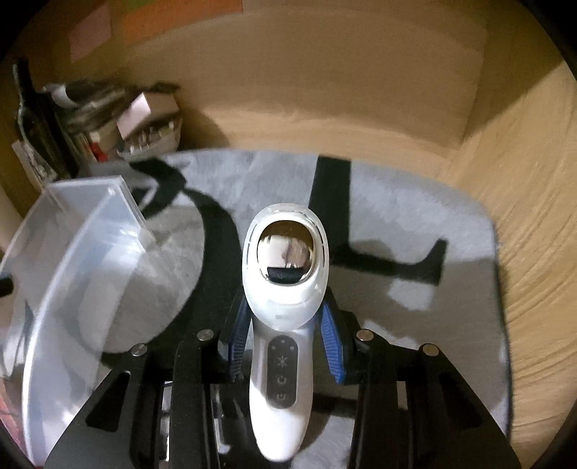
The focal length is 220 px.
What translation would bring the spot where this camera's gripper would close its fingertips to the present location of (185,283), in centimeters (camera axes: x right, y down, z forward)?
(-8.0, -0.1, 3.9)

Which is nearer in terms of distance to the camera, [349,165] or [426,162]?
[349,165]

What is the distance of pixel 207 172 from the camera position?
25.3 cm

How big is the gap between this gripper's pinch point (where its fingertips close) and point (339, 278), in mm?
60

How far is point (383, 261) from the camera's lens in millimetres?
179

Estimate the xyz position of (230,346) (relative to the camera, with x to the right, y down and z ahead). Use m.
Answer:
(-0.020, 0.040, 0.075)

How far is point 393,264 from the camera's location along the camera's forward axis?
176 mm

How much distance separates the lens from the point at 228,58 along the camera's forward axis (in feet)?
0.72

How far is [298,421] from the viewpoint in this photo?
0.291ft

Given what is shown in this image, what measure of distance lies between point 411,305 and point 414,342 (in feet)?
0.10

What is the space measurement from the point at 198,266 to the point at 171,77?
29.5 centimetres

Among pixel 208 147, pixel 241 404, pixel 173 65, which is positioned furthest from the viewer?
pixel 208 147

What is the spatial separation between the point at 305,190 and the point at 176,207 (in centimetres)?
13.9

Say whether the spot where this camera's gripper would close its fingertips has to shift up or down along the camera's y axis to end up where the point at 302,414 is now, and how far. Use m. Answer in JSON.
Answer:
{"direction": "down", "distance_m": 0.054}

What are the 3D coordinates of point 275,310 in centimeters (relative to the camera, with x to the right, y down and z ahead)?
(-0.4, 3.3, 10.1)

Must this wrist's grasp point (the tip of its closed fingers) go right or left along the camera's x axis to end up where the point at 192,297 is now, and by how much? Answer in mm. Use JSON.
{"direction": "left", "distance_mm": 72}

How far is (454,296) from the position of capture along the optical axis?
5.96 inches

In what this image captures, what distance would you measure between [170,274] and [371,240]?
18.0 centimetres

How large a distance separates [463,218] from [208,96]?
372 millimetres

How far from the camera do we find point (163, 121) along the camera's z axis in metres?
0.26

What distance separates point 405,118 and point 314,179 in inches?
6.51

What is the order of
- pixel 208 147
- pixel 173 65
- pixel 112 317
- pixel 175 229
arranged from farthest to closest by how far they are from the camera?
pixel 208 147, pixel 173 65, pixel 175 229, pixel 112 317

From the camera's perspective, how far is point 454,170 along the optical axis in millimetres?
252

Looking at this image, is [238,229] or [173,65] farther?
[173,65]

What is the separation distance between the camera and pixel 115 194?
0.433 feet

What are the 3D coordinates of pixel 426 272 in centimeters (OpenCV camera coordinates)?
(12.9, 2.9, 16.9)

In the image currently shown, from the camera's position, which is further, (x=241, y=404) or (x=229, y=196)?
(x=229, y=196)
